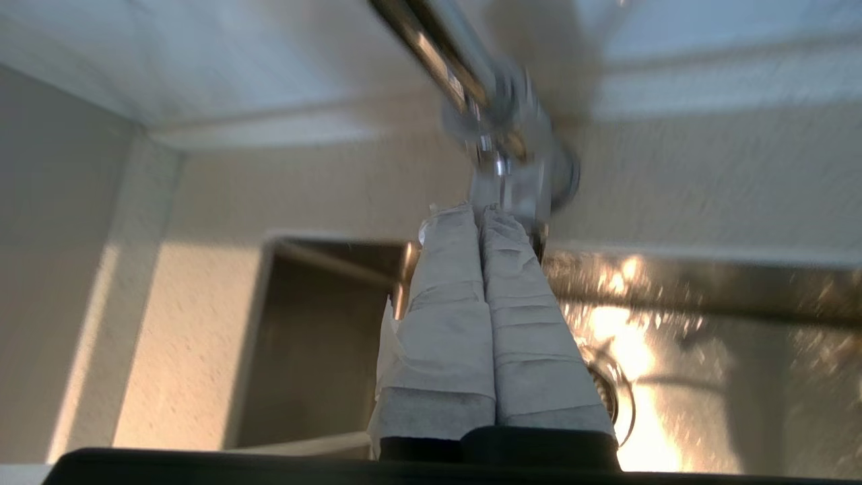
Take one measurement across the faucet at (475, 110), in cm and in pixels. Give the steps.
Actual span ≈ 4.5 cm
Edge pixels: (445, 129), (529, 79)
Apparent span = √((529 - 445)² + (129 - 79)²) = 98 px
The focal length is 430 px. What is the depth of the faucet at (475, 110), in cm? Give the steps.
Distance = focal length × actual span / apparent span = 430 × 4.5 / 98 = 19.7 cm
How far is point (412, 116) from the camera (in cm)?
33.9
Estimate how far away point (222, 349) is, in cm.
40.4
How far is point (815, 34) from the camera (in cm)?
20.8
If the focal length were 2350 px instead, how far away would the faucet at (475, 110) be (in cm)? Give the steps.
Distance = focal length × actual span / apparent span = 2350 × 4.5 / 98 = 107.9 cm
